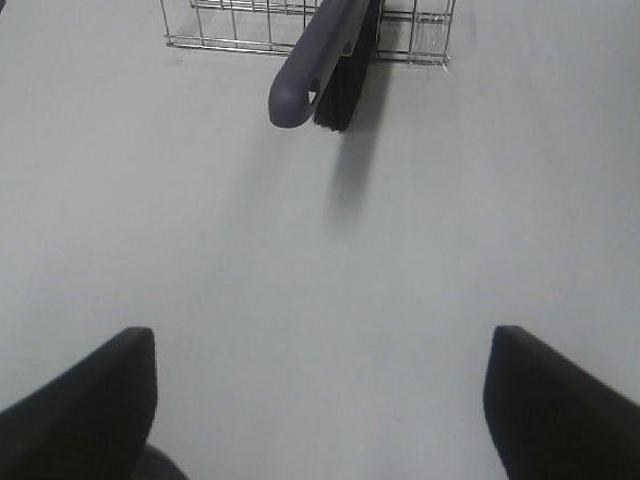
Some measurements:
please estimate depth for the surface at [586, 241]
~42.3 centimetres.

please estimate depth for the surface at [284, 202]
~44.3 centimetres.

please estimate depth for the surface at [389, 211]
~43.9 centimetres.

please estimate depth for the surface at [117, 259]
~40.7 centimetres.

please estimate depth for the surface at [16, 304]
~38.2 centimetres.

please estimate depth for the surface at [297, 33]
~59.6 centimetres.

